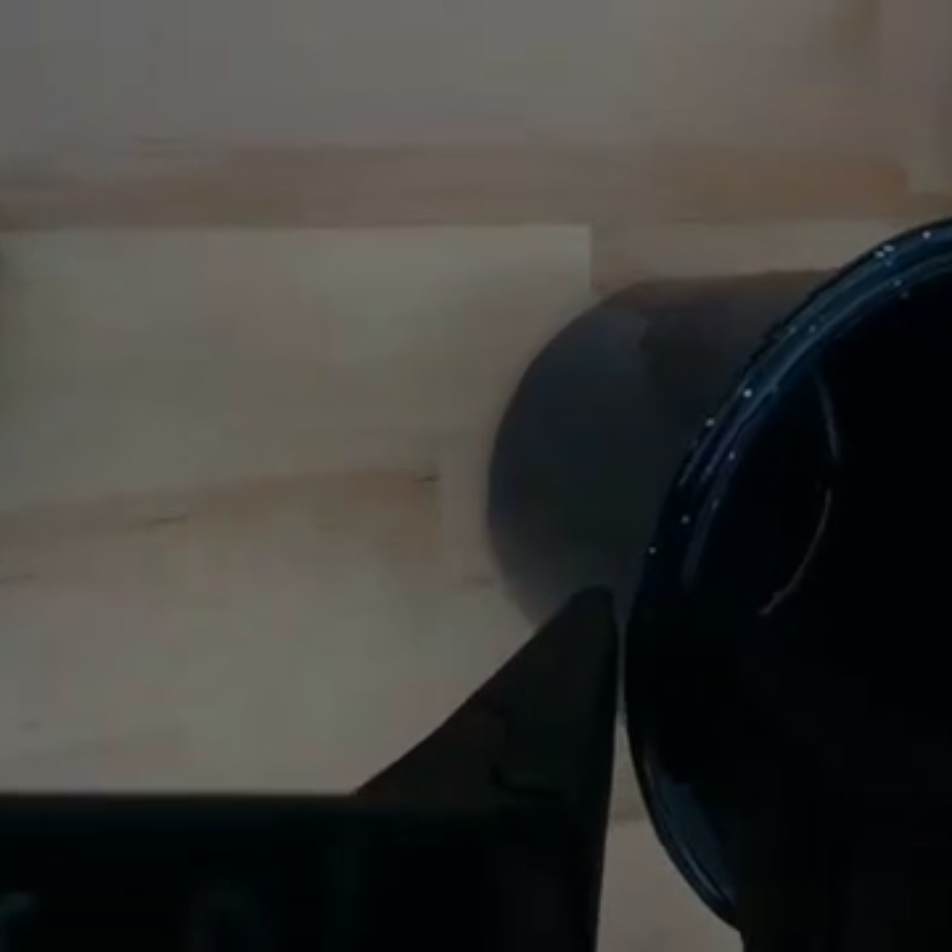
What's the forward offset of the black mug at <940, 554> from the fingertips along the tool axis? 2.5 inches.
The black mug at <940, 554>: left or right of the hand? Right.
